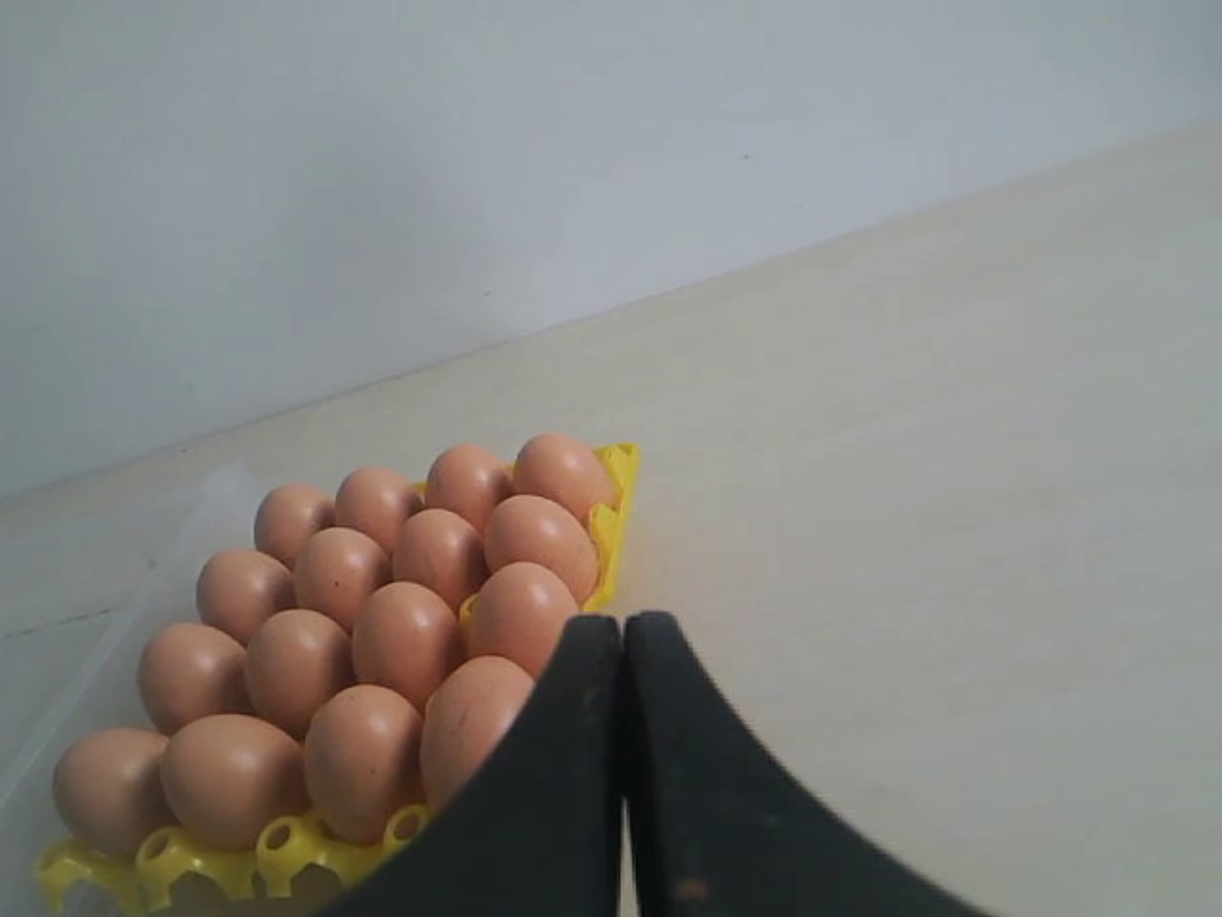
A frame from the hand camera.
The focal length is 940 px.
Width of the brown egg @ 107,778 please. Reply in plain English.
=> 1.5 inches or so.
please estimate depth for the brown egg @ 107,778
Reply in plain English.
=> Roughly 13.1 inches.
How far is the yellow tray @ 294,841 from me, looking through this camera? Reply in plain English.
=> Depth: 12.1 inches.
